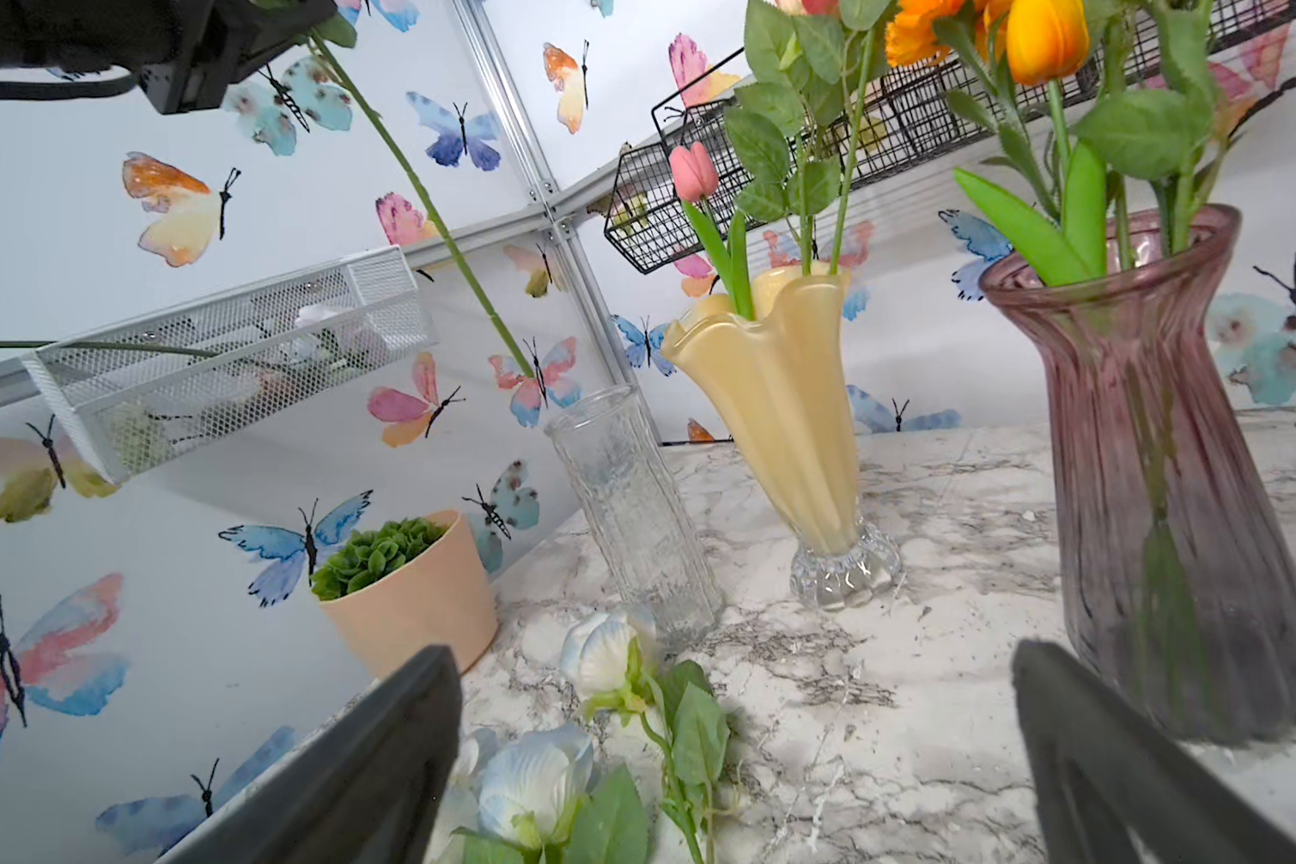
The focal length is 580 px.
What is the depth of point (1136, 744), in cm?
7.2
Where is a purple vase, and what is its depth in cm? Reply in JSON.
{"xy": [1185, 602], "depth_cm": 25.0}
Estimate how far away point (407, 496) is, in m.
0.725
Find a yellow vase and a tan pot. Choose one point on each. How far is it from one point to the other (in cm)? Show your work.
Yellow vase: pixel (767, 369), depth: about 37.5 cm
Tan pot: pixel (423, 605), depth: about 51.6 cm
Offset across the image: about 36.0 cm
Depth offset = 51.6 - 37.5 = 14.1 cm
Total distance = sqrt(offset across the image^2 + depth offset^2) = sqrt(36.0^2 + 14.1^2) = 38.7 cm
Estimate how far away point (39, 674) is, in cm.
49.8
